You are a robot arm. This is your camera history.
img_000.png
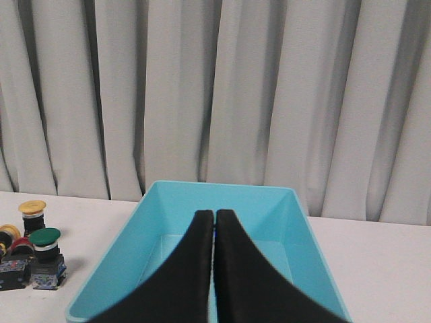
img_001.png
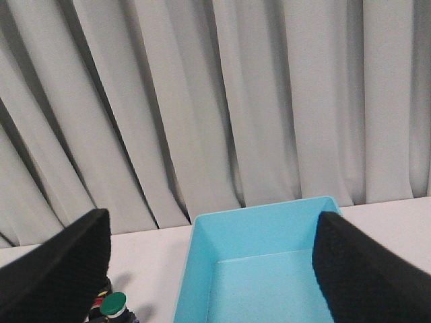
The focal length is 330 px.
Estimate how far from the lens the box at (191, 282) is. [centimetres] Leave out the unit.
47.4
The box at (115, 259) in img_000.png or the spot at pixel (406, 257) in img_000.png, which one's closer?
box at (115, 259) in img_000.png
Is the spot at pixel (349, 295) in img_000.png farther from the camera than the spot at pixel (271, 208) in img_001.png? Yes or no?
no
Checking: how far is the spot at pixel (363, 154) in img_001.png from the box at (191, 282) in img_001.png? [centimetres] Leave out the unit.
39.8
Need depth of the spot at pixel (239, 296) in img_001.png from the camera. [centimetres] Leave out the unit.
52.4
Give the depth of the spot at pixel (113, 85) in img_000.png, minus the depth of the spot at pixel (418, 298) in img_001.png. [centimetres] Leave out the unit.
54.8
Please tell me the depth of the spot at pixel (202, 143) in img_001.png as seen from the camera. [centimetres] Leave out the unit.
62.5
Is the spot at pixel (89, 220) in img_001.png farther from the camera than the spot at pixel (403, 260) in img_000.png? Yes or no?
no
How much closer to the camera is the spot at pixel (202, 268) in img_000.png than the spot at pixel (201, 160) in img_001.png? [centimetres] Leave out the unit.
57.3
